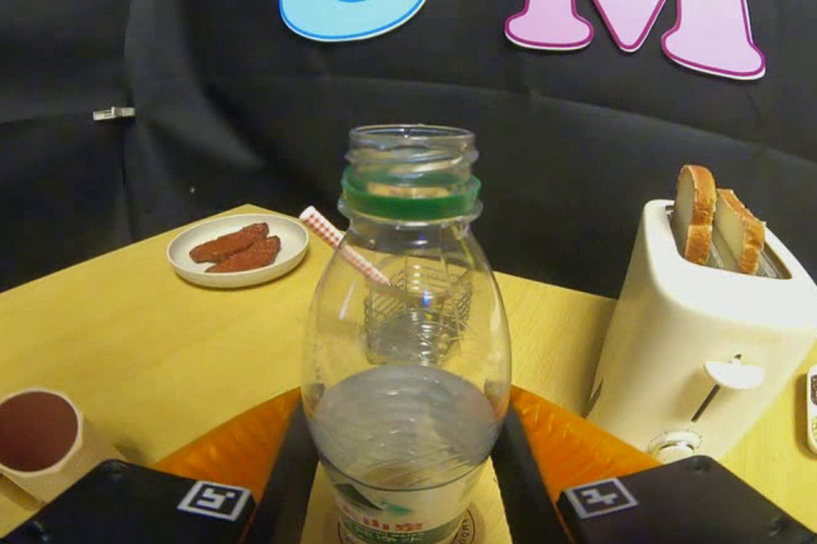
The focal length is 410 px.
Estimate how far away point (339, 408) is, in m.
0.096
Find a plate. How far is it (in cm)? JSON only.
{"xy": [210, 230], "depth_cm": 63.7}
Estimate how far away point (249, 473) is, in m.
0.082
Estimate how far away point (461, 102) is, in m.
0.550
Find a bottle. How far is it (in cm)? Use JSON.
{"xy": [405, 346], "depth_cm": 9.2}
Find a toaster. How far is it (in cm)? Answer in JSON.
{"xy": [715, 327], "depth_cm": 16.2}
